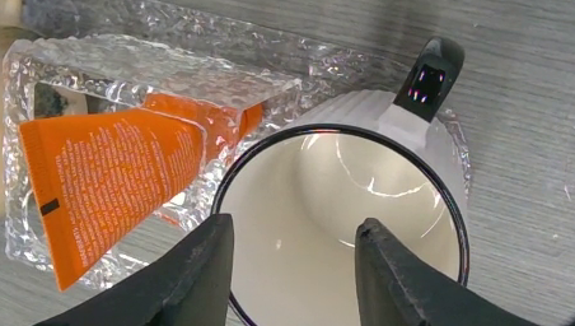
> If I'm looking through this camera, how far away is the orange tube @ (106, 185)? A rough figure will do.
0.16 metres.
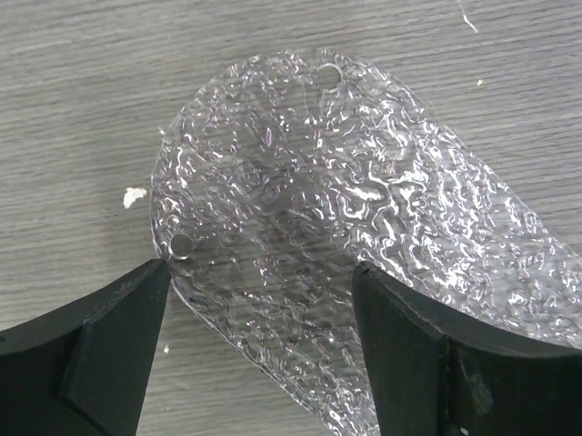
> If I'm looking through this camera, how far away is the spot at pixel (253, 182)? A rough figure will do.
0.15 metres.
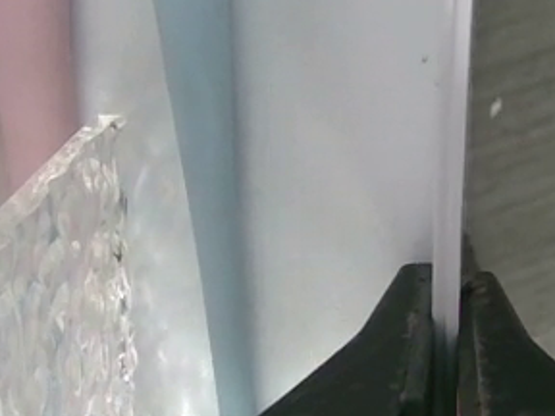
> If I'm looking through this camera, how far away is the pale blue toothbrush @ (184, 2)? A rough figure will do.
0.15 metres.
